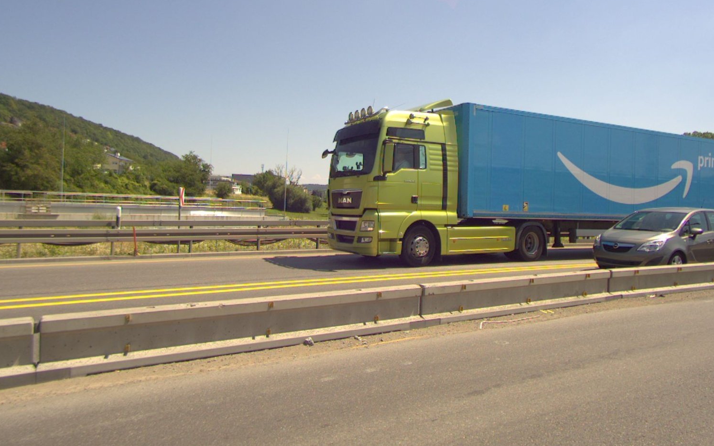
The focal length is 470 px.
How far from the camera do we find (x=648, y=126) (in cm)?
1601

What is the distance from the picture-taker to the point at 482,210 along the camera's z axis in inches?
500

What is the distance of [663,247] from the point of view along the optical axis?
1106 cm

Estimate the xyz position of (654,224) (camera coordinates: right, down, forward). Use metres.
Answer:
(7.83, 0.01, 12.92)

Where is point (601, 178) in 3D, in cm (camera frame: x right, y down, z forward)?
(751, -133, 1492)

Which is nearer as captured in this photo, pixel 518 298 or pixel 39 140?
pixel 518 298

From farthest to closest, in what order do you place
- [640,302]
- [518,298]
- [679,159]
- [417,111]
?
[679,159] → [417,111] → [640,302] → [518,298]

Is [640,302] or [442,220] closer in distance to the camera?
[640,302]

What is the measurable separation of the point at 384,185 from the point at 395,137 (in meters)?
1.14

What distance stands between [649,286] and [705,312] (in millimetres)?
1476

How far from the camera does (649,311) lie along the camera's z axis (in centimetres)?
715

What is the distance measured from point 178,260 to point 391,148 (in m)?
5.58

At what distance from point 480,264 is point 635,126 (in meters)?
8.16

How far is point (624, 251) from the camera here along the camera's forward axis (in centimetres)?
1144

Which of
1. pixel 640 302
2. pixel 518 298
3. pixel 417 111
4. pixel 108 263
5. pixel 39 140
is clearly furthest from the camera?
pixel 39 140

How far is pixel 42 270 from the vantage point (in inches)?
343

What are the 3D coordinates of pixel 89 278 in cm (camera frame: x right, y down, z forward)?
(-462, 92, 788)

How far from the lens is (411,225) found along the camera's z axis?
11444 millimetres

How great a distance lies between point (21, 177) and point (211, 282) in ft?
284

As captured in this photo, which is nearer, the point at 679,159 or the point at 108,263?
the point at 108,263

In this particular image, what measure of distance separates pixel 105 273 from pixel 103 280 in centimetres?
67

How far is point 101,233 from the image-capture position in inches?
447

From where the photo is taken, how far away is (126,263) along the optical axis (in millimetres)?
9952
